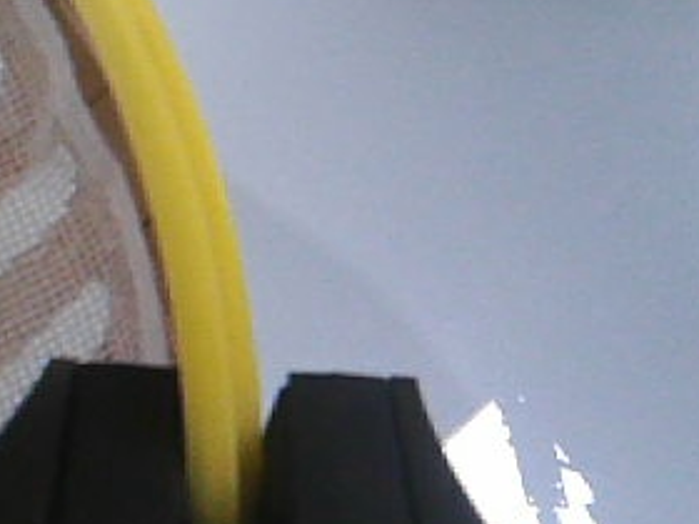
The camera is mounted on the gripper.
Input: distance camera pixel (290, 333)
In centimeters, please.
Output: Roughly 27.3 centimeters
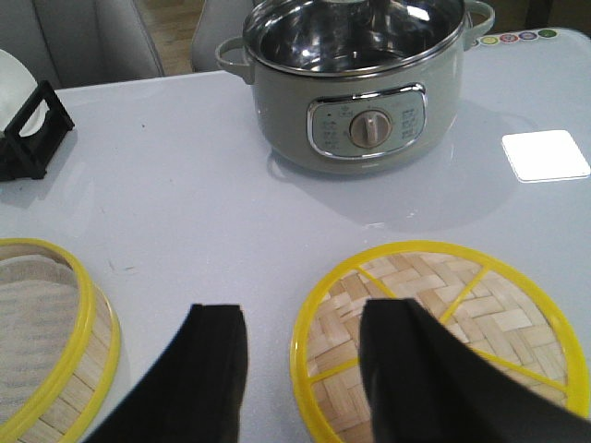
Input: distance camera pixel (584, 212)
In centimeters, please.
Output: Roughly 45.9 centimeters
